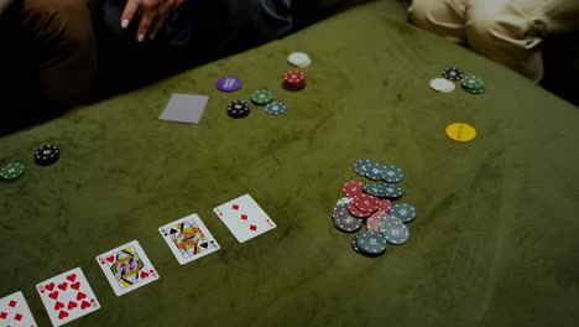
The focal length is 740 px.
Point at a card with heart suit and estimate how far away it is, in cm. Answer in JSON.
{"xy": [128, 268], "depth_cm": 99.6}
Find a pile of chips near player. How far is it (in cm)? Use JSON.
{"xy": [374, 208], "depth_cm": 106.0}
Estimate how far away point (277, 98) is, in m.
1.265
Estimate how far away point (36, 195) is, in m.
1.097
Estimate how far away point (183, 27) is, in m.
1.368
